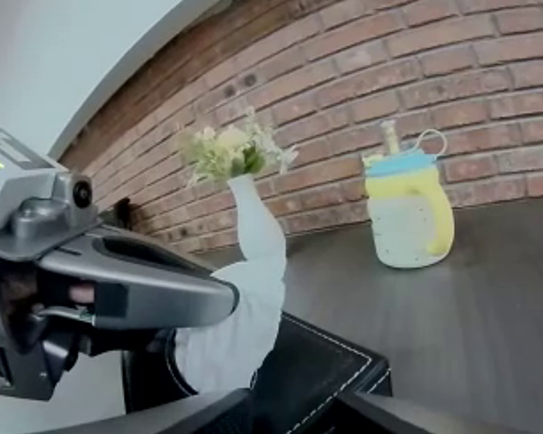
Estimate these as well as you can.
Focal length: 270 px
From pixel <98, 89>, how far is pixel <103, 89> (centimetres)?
roughly 1.9 cm
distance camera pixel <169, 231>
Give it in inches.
I'd estimate 40.4 in.
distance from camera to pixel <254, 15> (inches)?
About 25.2 in from the camera.
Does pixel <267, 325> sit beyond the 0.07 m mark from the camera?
Yes
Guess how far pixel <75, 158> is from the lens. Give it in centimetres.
Close to 122.1 cm.
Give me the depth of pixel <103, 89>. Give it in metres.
The depth is 0.849 m.
